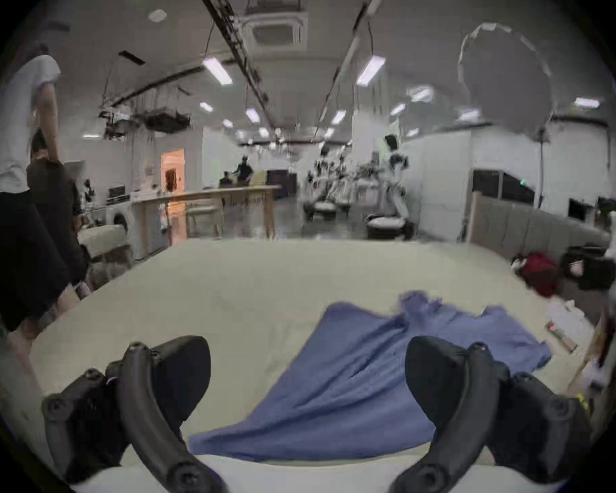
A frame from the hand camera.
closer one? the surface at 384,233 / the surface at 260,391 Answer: The surface at 260,391.
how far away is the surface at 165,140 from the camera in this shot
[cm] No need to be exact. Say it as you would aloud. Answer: Five hundred thirty-three centimetres.
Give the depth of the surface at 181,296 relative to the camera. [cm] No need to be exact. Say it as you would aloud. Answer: Fifty-one centimetres.
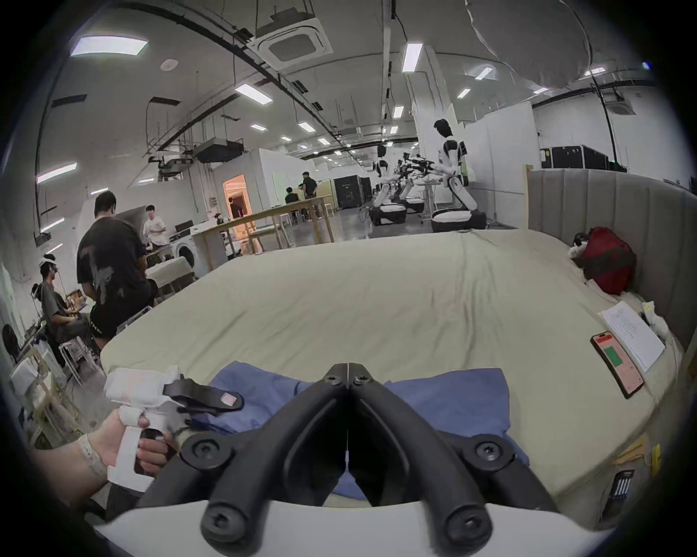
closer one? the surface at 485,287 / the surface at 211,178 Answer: The surface at 485,287.
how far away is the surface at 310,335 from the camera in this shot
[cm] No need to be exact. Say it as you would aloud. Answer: Forty-two centimetres.
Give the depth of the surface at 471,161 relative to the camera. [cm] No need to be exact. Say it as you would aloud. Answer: Two hundred eighty-seven centimetres.
